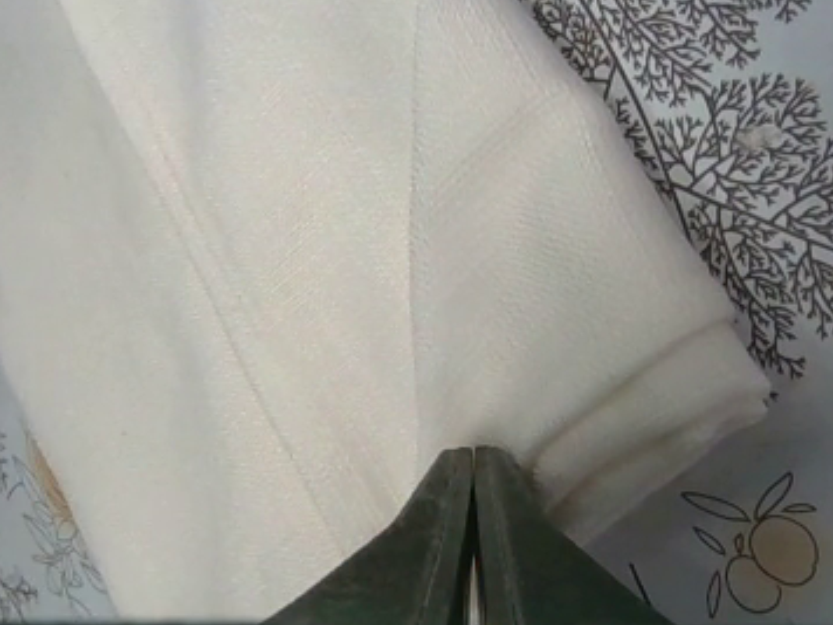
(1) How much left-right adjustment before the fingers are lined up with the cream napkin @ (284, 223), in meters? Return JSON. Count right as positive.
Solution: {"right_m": -0.035}
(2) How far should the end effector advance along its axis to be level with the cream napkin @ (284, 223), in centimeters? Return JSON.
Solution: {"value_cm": 4.4}
